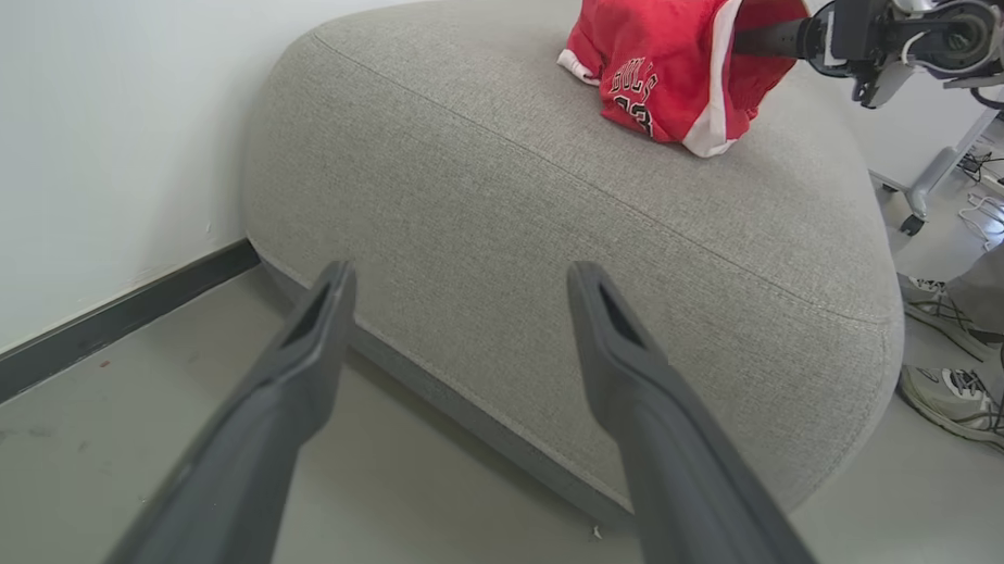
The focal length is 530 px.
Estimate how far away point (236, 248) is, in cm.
60.9
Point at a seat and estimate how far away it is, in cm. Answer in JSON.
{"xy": [526, 171], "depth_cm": 37.6}
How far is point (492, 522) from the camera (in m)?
0.509
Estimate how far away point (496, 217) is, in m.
0.384
